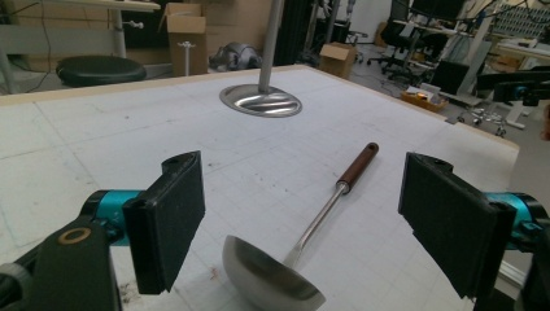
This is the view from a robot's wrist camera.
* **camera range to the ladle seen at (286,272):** 159 mm
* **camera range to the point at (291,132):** 414 mm
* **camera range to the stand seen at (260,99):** 482 mm
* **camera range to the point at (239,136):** 381 mm
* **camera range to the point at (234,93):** 493 mm
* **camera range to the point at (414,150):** 430 mm
